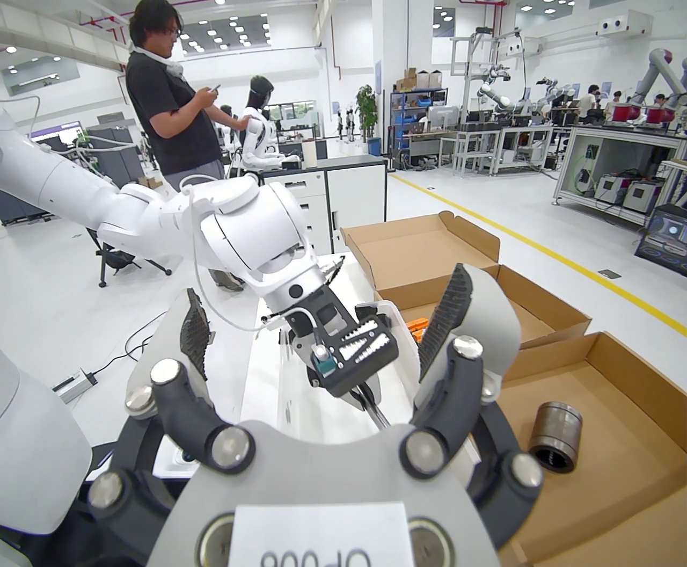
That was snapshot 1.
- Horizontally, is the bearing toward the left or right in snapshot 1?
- Right.
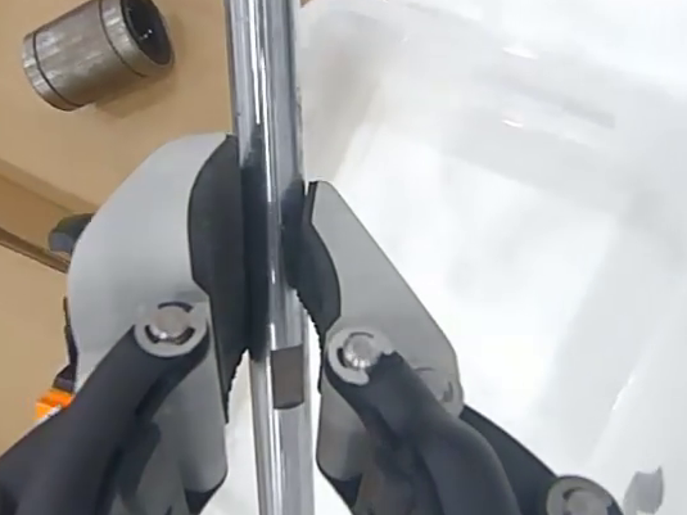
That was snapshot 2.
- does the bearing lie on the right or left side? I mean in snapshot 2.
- Left.
